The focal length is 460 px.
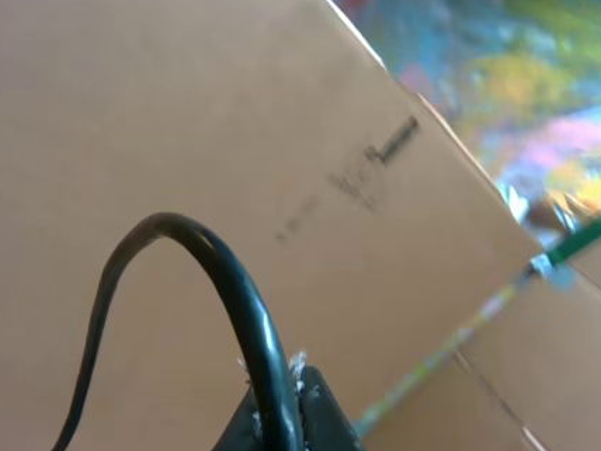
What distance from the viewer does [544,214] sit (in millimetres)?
1083

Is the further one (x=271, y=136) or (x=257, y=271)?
(x=257, y=271)

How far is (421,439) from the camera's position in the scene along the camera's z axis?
3.523ft

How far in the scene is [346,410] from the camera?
1.05 metres

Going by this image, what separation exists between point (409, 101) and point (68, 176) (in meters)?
0.39

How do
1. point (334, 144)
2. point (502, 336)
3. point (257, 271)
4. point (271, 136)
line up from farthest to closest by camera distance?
1. point (502, 336)
2. point (257, 271)
3. point (334, 144)
4. point (271, 136)

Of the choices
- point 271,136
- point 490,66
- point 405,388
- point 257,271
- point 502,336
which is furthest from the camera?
point 490,66

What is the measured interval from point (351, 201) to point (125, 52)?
0.34 m

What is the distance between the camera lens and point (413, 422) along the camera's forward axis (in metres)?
1.10

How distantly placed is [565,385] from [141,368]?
33.45 inches

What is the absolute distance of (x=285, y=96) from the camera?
0.47 metres

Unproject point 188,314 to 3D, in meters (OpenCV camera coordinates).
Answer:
(-0.145, 0.114, 0.590)

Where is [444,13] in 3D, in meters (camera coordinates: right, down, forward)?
(0.451, -0.666, 1.425)

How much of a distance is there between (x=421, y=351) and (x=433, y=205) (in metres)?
0.48

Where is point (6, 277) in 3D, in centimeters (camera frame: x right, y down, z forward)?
(-28.2, 5.0, 43.1)

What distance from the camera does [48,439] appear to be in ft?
1.98

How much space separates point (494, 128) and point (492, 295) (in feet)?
1.51

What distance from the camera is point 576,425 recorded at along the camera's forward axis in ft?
3.00

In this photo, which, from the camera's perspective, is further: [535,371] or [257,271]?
[535,371]

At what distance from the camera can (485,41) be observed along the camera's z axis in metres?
1.31

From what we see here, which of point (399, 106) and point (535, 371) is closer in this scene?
point (399, 106)

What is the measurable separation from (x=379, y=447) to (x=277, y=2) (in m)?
1.06

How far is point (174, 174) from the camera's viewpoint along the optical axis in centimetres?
45.9
